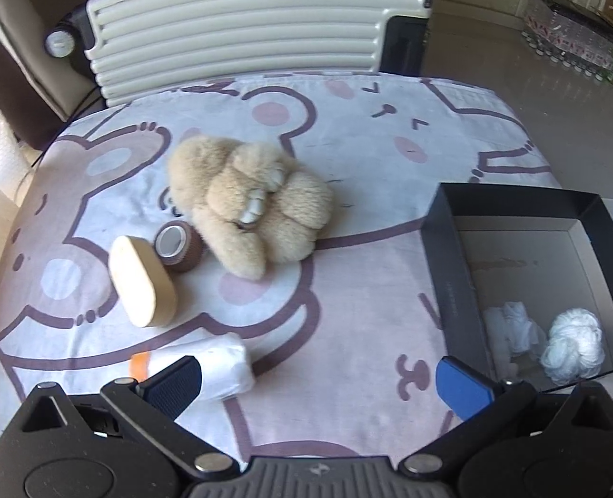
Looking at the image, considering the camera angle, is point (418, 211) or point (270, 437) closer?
point (270, 437)

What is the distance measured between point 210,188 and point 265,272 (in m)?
0.085

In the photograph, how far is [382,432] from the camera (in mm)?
232

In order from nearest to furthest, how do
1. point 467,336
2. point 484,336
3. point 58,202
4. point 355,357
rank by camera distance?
point 484,336 → point 467,336 → point 355,357 → point 58,202

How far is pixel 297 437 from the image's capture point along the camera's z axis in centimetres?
23.2

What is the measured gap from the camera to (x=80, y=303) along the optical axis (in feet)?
0.963

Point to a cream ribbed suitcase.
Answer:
(243,25)

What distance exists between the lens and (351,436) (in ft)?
0.759

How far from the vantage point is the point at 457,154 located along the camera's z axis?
0.383 m

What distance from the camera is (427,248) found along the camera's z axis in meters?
0.306

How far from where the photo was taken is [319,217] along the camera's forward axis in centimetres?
28.7

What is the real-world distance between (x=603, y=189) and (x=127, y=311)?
930mm

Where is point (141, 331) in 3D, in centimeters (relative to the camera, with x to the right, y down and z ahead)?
(-14.3, 6.8, 27.8)

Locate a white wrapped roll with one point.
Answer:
[219, 367]

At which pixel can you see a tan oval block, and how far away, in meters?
[143, 281], 0.261 meters

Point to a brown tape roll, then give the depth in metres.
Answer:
[178, 241], 0.292 metres

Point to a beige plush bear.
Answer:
(252,195)

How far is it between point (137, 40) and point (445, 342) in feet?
1.657

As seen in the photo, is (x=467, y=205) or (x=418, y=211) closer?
(x=467, y=205)

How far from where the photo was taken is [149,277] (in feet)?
0.857

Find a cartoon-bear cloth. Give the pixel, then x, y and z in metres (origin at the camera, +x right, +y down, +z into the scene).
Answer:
[367,272], at (0.052, 0.020, 0.302)

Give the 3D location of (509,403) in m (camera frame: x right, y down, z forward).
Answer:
(0.053, 0.039, 0.075)

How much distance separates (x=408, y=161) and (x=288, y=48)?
231mm
